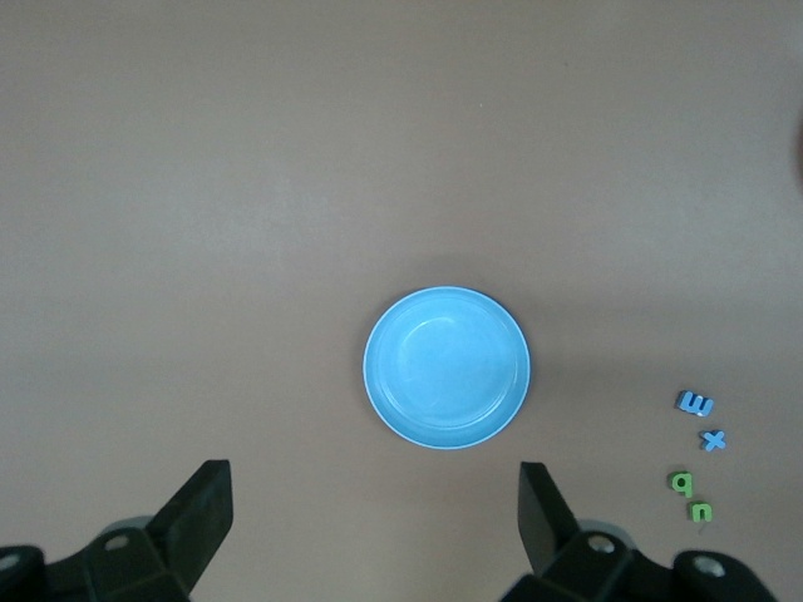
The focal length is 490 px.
From this vantage point, how far off is the blue plate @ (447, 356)? Roughly is fine.
roughly 600 mm

Please report the left/right offset of the blue plate from the gripper. Roughly is fine.
right 61 mm

